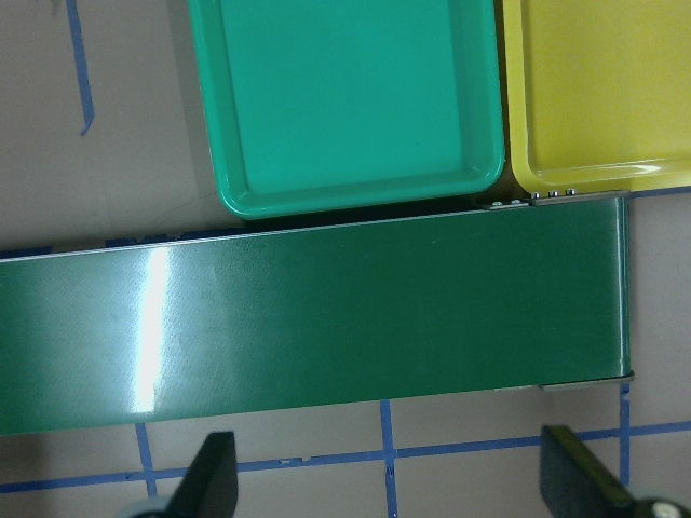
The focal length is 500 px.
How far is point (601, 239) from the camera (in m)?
0.401
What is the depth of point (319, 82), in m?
0.449
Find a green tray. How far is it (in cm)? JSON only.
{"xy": [356, 103], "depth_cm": 45.1}
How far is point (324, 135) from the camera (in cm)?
45.6
